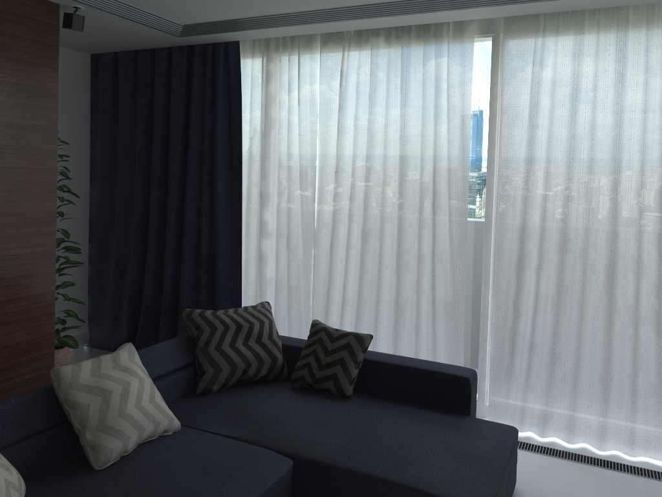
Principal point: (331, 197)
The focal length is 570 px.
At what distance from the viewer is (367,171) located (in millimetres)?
3939

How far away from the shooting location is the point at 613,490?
9.52ft

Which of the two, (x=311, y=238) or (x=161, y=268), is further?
(x=161, y=268)

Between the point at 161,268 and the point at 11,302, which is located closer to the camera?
the point at 11,302

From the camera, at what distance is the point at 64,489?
2.20m

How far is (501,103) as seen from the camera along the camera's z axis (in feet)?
11.6

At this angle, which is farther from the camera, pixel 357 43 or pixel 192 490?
pixel 357 43

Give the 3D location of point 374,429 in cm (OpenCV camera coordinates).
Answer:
(21, 112, 277)

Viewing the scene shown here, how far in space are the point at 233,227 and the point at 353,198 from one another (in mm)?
1023

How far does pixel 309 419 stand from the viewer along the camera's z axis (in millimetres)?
2847

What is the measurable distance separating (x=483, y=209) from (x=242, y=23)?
201cm

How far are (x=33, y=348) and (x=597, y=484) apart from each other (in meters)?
3.26

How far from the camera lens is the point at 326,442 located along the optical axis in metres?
2.64

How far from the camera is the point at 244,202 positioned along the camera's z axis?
4.46 m

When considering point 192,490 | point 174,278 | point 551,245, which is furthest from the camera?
point 174,278

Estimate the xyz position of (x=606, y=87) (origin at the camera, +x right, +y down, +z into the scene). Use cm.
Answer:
(161, -64, 333)

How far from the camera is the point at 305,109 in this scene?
421 cm

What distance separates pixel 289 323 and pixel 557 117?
2334 mm

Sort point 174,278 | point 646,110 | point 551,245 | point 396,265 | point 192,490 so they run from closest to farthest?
1. point 192,490
2. point 646,110
3. point 551,245
4. point 396,265
5. point 174,278

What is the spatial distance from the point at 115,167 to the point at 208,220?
3.60 feet

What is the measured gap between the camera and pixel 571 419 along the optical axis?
11.1 feet

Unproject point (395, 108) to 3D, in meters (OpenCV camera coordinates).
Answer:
(0.44, -0.61, 3.93)

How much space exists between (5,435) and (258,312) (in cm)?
153
